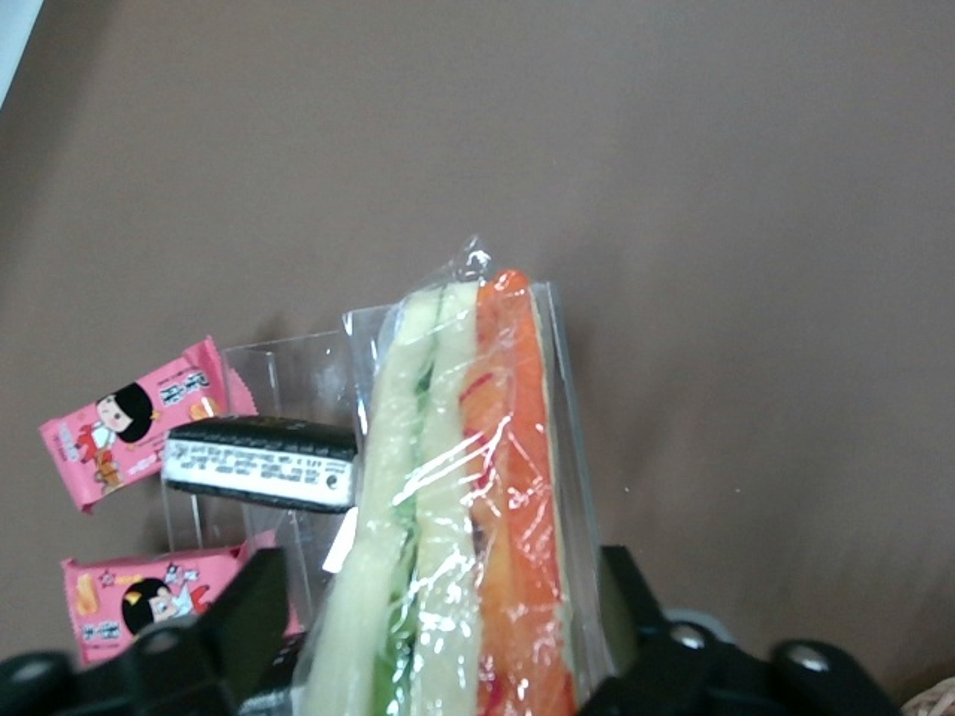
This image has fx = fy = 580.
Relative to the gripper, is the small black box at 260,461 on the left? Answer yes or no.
Yes.
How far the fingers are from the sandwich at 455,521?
2.9 cm.
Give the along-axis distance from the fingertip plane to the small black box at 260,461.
6.4 cm.
